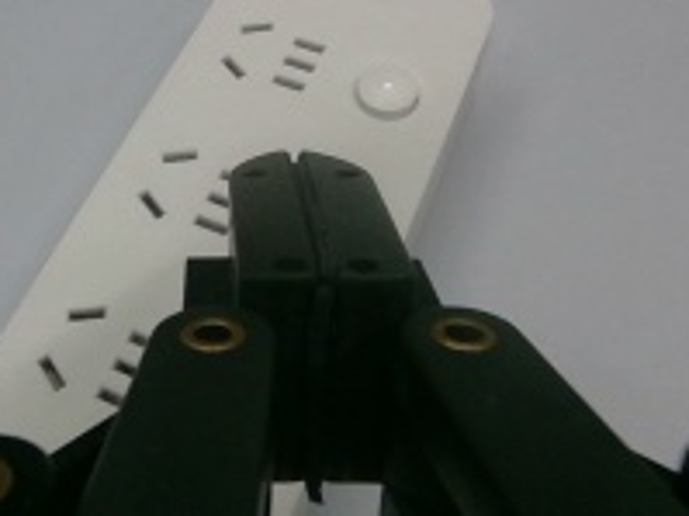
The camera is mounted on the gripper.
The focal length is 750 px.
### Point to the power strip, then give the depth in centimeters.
(199, 188), 16.8 centimeters

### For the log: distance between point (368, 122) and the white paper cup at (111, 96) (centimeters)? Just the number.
Not found.

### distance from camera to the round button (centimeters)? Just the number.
18.1

